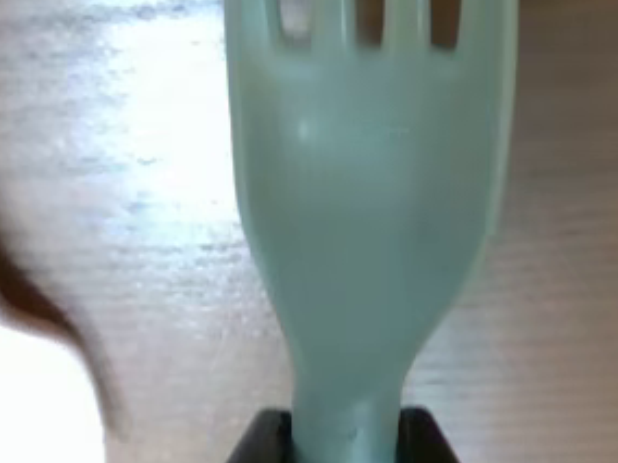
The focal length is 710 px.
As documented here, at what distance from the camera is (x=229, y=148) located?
0.10 m

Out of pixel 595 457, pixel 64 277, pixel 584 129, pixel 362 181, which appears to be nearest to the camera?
pixel 362 181

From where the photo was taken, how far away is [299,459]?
90 millimetres

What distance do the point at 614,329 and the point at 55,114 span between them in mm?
99

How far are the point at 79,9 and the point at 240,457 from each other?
0.06 metres

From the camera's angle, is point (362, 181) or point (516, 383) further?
point (516, 383)

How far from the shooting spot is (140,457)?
0.16m

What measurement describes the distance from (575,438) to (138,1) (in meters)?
0.12

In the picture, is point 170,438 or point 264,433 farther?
point 170,438

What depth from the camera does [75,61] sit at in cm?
9.5

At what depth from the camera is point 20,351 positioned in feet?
0.42

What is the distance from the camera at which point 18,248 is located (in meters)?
0.12

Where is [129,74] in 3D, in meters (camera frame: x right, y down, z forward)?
(-0.024, -0.021, 0.096)

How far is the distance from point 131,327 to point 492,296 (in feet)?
0.21

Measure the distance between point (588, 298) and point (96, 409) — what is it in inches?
3.86

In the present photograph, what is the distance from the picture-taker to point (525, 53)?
0.291ft

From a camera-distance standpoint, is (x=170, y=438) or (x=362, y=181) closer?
(x=362, y=181)

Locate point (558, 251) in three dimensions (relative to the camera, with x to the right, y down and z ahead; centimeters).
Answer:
(4.0, 0.3, 11.1)

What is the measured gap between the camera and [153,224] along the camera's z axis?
11.4 cm

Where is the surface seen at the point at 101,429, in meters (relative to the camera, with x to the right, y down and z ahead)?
(-0.044, 0.042, 0.154)

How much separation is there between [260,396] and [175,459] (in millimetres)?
33

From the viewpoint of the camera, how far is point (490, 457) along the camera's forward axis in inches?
6.06

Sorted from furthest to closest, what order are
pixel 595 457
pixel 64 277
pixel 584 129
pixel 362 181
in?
pixel 595 457, pixel 64 277, pixel 584 129, pixel 362 181
